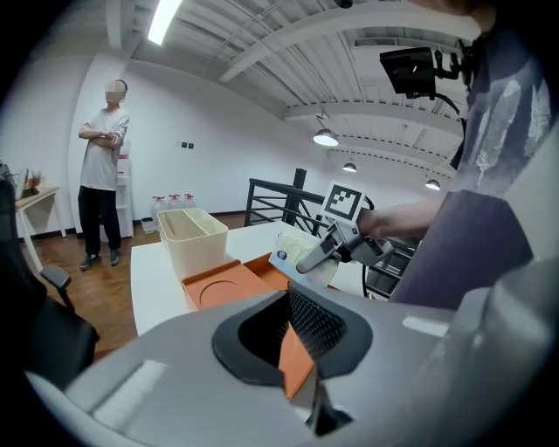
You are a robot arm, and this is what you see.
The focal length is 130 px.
Behind the held tissue pack at (x=297, y=248), at a greater camera distance, sits the surface at (x=205, y=216), by 14.8 centimeters.
Between the held tissue pack at (x=297, y=248) and the surface at (x=215, y=283), the distance is 17.2 centimeters.
Relative to the camera, the orange tray at (x=218, y=293) sits at a depth of 20.5 centimeters.
